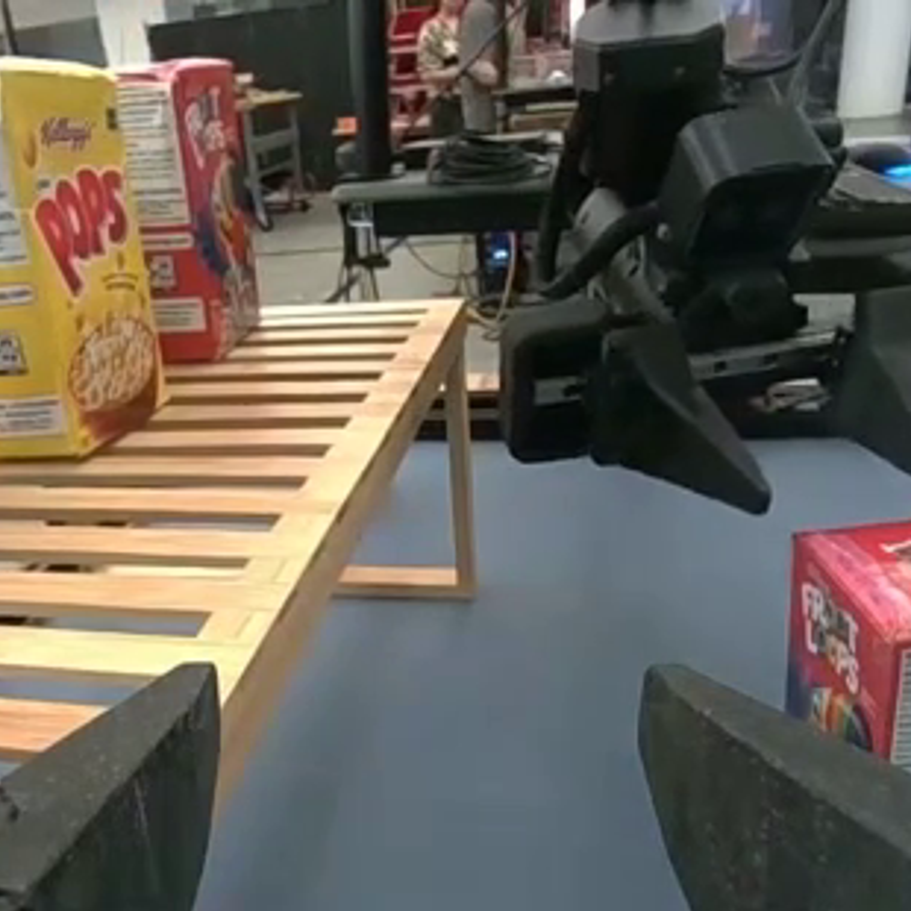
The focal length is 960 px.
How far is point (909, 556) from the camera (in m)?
0.298
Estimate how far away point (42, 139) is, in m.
0.295
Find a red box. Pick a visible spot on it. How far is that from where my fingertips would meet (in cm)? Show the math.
Where the fingertips would meet: at (434, 703), depth ≈ 11.0 cm
Red box: at (177, 104), depth ≈ 37.8 cm
Forward = object depth − fingertip depth = 37.8 − 11.0 = 26.8 cm
Right of the fingertips ≈ -7.7 cm
Down from the fingertips ≈ -19.2 cm
Distance = √(forward² + right² + down²) = √(26.8² + (-7.7)² + (-19.2)²) = 33.9 cm
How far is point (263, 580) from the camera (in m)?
0.236
